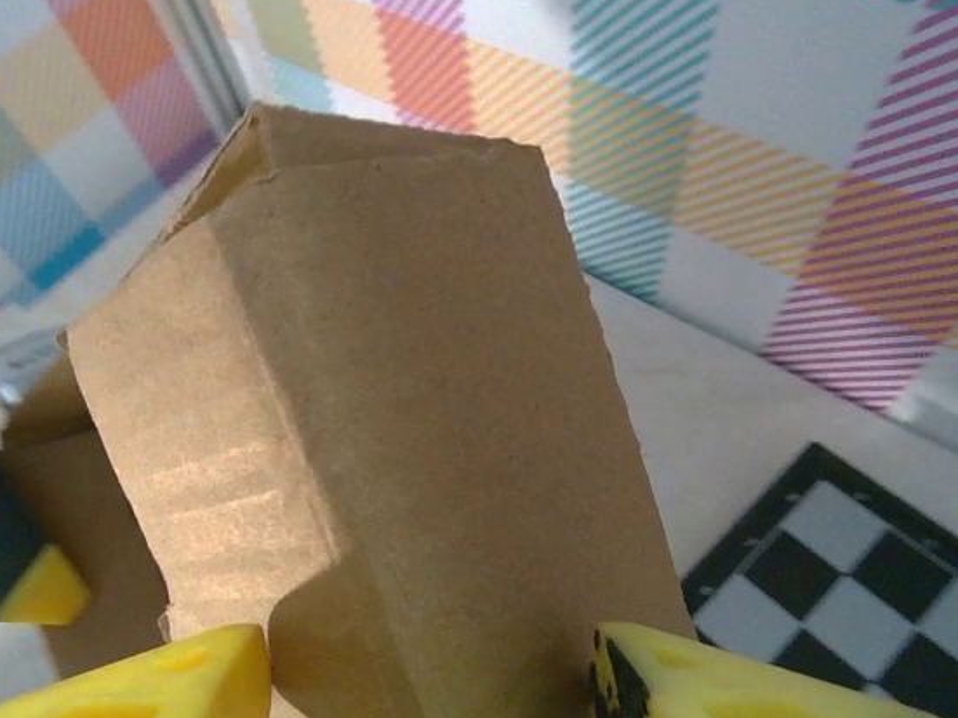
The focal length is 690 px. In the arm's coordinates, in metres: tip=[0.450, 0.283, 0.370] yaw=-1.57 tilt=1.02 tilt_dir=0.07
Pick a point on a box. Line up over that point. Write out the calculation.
Box: at (352, 400)
Going straight down, the gripper lands at: (427, 659)
Error right in the picture ≈ -0.005 m
Error up in the picture ≈ 0.023 m
Picture right, in the arm's axes = (cos(yaw), sin(yaw)) = (cos(-1.57), sin(-1.57)) = (0.001, -1.000)
Picture up, in the arm's axes = (-sin(yaw), cos(yaw)) = (1.000, 0.001)
Move = error right × picture right + error up × picture up = -0.005 × (0.001, -1.000) + 0.023 × (1.000, 0.001) = (0.023, 0.005) m
Goal = tip + move = (0.450, 0.283) + (0.023, 0.005) = (0.473, 0.288) m
Distance to move = √(0.023² + 0.005²) = 0.024 m
Already lined up (within 0.02 m)? 0.024 ≥ 0.02, so no
